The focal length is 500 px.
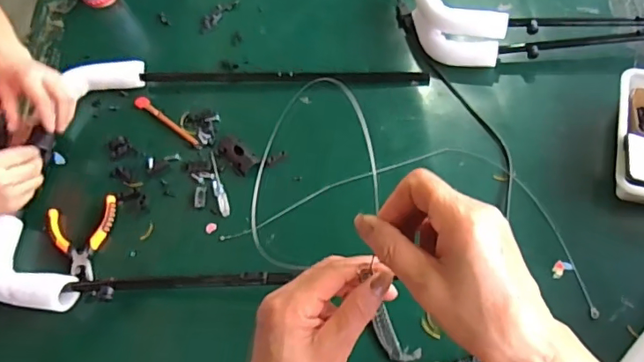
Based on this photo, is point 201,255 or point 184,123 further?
point 184,123

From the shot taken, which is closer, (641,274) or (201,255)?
(641,274)

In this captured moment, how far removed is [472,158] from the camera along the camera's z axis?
2.584ft

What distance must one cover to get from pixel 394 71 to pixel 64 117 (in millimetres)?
546

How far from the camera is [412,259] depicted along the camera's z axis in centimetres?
26.8

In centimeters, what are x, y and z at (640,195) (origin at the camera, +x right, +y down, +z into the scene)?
(48.6, 2.4, 68.6)

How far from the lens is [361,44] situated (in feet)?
3.144

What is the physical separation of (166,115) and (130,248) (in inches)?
9.74

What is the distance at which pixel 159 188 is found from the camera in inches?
34.07

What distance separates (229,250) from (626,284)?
599 millimetres

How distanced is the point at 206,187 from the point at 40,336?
0.292 meters

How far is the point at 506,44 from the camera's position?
856 millimetres

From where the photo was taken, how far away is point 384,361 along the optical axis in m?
0.672

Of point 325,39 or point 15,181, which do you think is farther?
point 325,39

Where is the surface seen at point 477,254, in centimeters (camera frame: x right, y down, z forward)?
(8.0, 3.8, 24.5)

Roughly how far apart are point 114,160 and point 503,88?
0.685 metres

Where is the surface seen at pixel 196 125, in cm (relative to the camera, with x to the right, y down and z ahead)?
(-21.0, -9.7, 91.9)

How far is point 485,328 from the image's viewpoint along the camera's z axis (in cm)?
24.2

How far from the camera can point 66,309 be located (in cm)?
77.9

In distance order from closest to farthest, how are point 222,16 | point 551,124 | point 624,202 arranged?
1. point 624,202
2. point 551,124
3. point 222,16

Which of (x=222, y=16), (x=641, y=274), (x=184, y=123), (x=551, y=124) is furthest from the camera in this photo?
(x=222, y=16)

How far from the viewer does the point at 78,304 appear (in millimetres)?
793

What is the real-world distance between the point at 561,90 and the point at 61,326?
0.875 m
